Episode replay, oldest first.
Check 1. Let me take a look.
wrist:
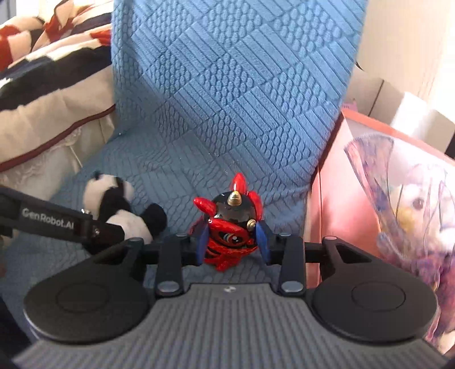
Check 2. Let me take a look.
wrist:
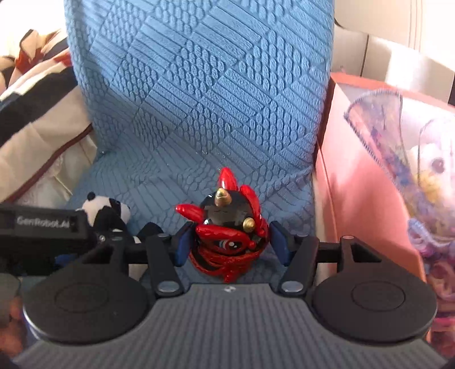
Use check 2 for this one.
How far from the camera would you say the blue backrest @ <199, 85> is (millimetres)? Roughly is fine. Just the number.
235
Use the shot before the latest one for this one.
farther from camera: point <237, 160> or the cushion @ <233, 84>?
point <237, 160>
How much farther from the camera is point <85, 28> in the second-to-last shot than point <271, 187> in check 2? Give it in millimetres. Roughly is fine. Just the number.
225
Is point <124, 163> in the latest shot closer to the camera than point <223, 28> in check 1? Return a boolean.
false
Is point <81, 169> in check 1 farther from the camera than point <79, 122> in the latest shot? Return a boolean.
true
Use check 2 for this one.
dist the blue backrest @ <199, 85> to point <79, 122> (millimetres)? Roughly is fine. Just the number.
233
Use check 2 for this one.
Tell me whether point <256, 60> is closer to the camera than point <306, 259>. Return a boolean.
false
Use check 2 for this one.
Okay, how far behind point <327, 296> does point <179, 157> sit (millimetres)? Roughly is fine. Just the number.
268
